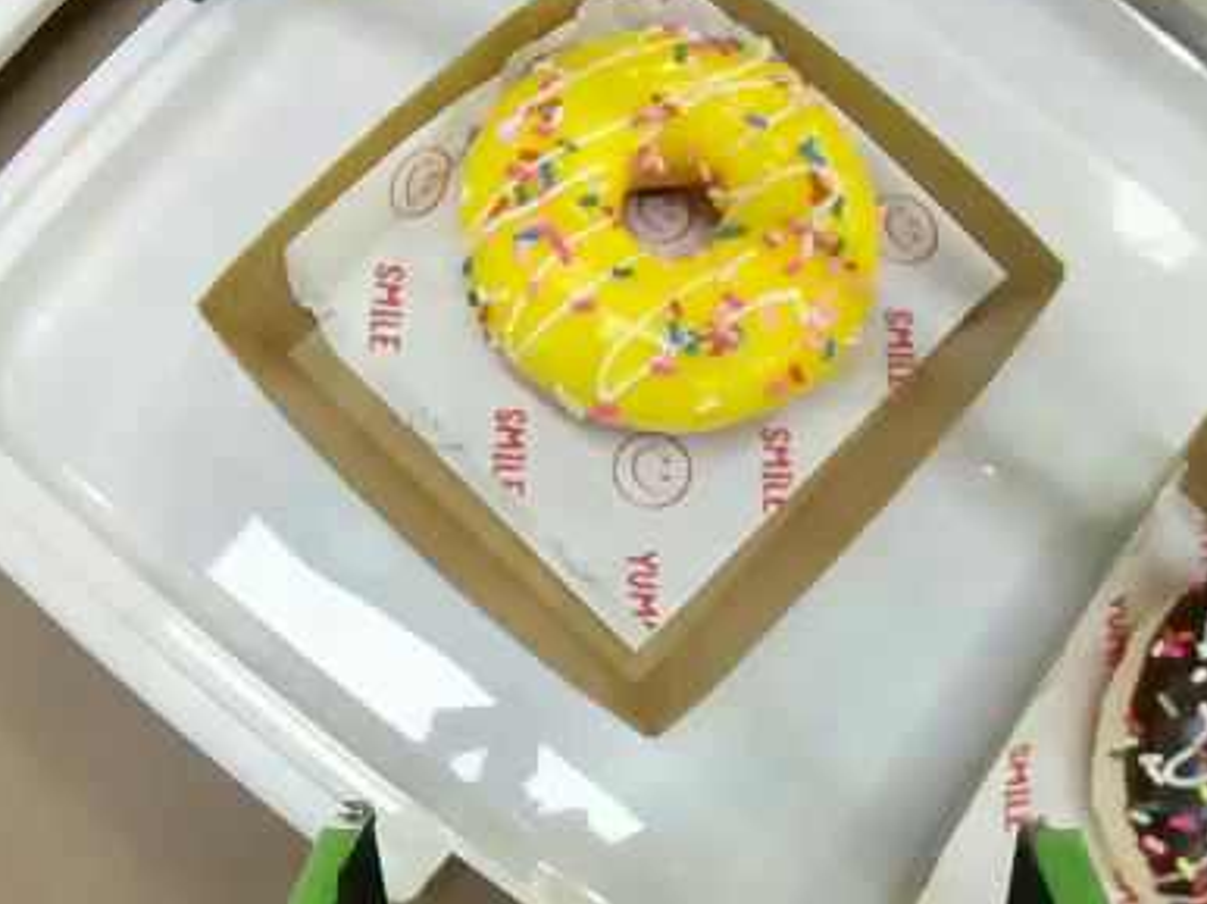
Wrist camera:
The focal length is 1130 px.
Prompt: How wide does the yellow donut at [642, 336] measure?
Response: 89 mm

